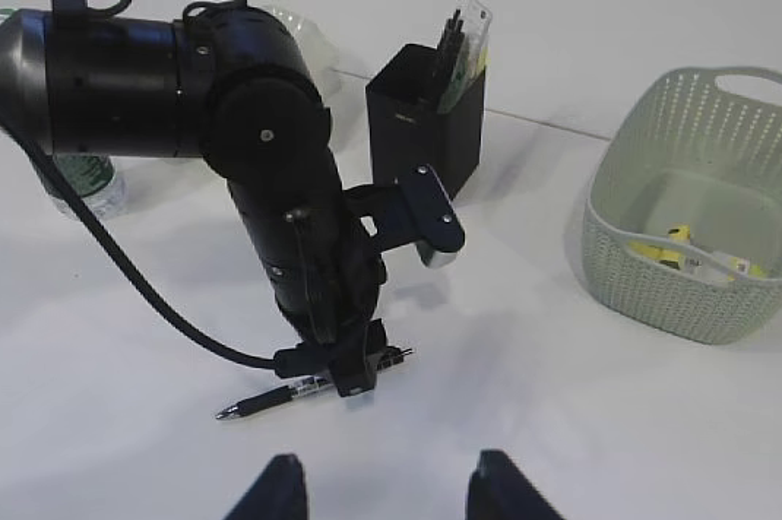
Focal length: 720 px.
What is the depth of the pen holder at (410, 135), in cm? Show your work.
Actual span ≈ 9.7 cm
Edges: (369, 116), (481, 124)
Span in the image = √((481 - 369)² + (124 - 116)²) = 112 px
Depth = focal length · actual span / span in the image = 720 · 9.7 / 112 = 62.4 cm
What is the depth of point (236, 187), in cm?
34.9
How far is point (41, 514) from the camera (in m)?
0.471
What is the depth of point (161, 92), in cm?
31.5
